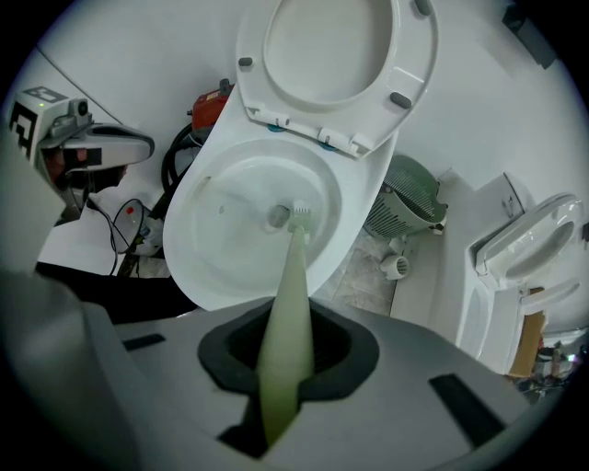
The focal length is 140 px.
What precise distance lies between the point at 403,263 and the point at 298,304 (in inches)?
29.10

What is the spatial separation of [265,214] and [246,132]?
0.269 metres

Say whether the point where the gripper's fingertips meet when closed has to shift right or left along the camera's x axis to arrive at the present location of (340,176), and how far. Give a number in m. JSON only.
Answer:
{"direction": "right", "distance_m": 0.104}

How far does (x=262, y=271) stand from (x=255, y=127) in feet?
1.207

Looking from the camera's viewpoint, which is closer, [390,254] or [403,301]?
[403,301]

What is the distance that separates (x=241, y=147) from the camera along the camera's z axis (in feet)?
1.010

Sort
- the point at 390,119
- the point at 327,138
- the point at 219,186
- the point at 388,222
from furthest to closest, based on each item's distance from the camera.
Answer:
1. the point at 388,222
2. the point at 219,186
3. the point at 327,138
4. the point at 390,119

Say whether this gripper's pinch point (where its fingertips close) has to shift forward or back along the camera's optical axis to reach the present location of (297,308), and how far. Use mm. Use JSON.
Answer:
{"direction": "back", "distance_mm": 23}

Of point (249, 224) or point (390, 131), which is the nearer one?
point (390, 131)

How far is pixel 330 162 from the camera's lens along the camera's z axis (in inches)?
11.24

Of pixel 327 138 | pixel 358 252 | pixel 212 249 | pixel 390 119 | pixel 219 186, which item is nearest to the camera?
pixel 390 119

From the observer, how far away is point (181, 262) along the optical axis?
207 millimetres

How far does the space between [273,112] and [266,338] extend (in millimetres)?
397

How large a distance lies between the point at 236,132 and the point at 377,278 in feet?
2.690

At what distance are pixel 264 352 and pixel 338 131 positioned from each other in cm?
35.8

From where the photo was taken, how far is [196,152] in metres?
0.642

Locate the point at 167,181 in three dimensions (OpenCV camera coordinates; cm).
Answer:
(-62.4, -24.8, 52.5)

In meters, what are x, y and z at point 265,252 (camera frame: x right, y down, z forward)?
(-0.076, 0.056, 0.365)

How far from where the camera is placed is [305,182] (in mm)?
365

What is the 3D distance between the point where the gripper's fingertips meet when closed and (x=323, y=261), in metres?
0.128

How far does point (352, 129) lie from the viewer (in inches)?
9.24

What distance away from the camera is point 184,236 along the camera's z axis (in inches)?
9.47

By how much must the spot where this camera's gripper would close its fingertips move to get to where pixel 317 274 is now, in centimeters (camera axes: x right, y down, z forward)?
(4.4, 1.6, 10.9)

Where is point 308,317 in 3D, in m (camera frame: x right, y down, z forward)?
(0.009, 0.055, 0.081)

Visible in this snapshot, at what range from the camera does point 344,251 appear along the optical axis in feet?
0.753

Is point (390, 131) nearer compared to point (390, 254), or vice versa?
point (390, 131)

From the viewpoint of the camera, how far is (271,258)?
344 millimetres
